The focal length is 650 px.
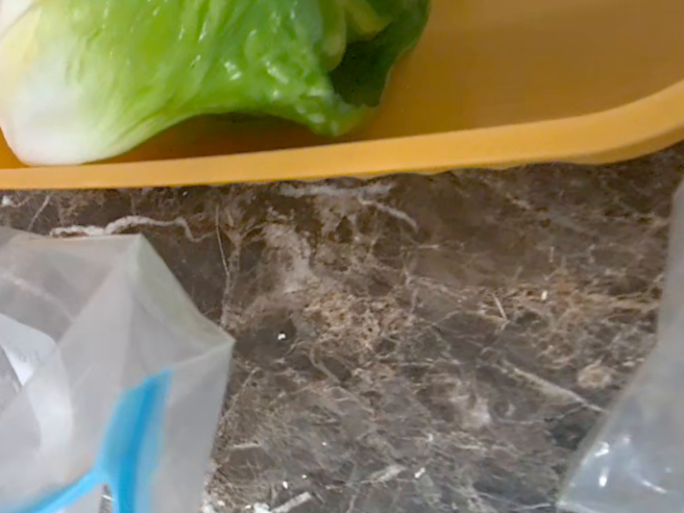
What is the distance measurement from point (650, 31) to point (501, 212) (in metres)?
0.06

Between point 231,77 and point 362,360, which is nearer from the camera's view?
point 231,77

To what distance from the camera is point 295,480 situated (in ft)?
0.86

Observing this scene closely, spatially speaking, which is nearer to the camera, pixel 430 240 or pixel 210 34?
pixel 210 34

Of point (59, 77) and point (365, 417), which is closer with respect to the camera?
point (59, 77)

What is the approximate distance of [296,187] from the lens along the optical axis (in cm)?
28.3

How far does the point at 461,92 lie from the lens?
0.842ft

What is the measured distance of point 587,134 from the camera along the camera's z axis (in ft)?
0.56

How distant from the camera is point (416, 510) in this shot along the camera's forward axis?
0.799ft

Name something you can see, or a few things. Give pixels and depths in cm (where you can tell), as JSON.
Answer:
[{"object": "zipper bag", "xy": [13, 376]}, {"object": "marble table", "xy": [431, 376], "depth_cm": 24.9}]

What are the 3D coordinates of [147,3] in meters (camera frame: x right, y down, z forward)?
(-0.062, -0.074, 0.205)

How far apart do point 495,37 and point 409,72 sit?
0.03 metres

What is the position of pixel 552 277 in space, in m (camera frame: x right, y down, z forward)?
(0.064, 0.008, 0.240)

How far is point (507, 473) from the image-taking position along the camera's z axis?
0.23 metres

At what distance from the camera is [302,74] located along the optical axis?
0.19 m

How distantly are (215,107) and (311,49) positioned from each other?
0.04 meters

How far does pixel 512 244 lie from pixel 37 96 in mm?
182

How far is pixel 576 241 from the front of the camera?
23.9 centimetres
